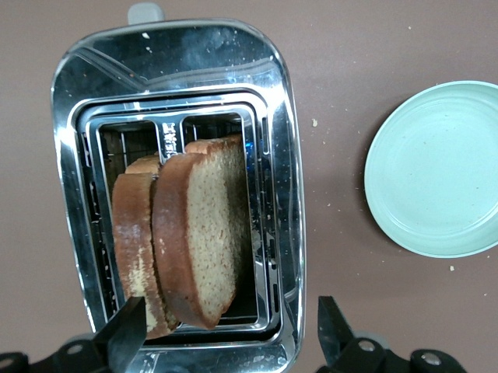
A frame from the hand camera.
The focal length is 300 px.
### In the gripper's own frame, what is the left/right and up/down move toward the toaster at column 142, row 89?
5.3 centimeters left, 11.9 centimeters up

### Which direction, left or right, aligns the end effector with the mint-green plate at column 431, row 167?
right

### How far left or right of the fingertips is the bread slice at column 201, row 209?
1.7 centimeters left

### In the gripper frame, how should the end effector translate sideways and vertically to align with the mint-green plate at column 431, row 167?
22.1 centimeters right, 7.2 centimeters up

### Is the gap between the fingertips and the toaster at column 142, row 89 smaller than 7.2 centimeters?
no

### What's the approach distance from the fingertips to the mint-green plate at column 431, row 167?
about 19.4 centimeters

